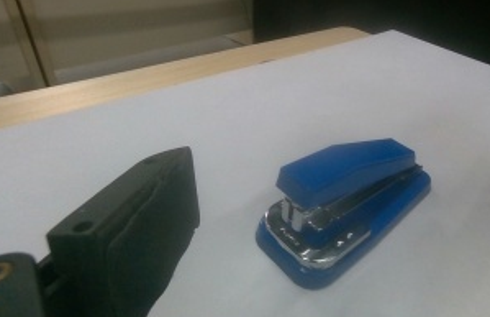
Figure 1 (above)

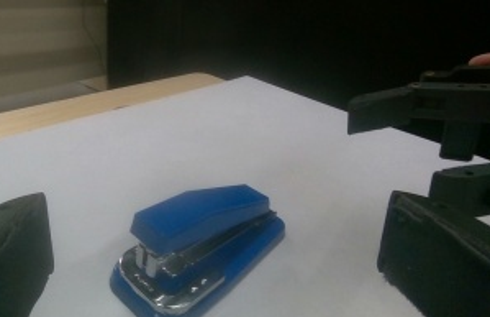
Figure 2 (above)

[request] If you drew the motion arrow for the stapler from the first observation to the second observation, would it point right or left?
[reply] left
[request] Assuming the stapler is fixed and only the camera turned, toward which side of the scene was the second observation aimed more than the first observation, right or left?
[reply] right
